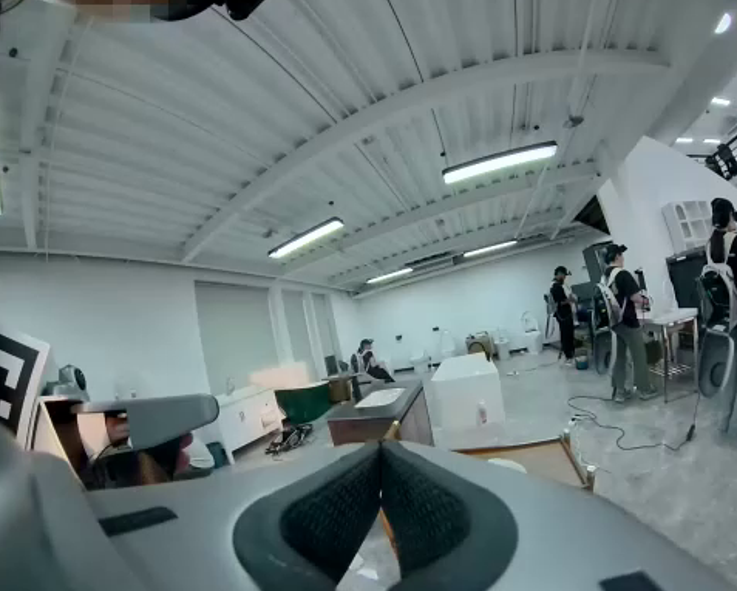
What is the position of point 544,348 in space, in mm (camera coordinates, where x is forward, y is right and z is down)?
(4616, 4219, 1177)

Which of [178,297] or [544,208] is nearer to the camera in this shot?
[178,297]

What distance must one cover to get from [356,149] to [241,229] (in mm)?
1804

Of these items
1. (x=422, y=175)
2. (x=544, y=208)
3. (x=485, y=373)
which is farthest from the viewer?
(x=544, y=208)

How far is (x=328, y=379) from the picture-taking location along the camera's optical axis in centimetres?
426.6

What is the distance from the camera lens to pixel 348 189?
2.666m

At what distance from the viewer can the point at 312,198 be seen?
268.7cm

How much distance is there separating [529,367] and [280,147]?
16.059 feet

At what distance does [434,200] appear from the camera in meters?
3.242

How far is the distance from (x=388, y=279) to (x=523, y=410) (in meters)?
4.213

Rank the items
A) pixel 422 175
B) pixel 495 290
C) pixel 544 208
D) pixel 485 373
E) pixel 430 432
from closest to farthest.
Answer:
pixel 430 432 < pixel 485 373 < pixel 422 175 < pixel 544 208 < pixel 495 290

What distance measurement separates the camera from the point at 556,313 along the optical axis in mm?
3270

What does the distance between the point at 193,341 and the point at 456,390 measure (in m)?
3.514

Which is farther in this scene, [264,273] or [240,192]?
[264,273]

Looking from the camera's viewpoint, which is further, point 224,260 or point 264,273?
point 264,273

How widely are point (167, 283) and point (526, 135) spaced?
15.585ft

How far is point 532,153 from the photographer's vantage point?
1.813 m

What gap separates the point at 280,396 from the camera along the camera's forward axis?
3487mm

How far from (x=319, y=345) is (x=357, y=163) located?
3924mm

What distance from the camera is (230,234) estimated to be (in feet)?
9.527

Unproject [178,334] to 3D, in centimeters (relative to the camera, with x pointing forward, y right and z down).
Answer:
(269.1, -260.7, 46.1)

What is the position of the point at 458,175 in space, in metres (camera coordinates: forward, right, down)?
(2.146, 0.872, -1.218)

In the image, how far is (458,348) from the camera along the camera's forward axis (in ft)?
17.257
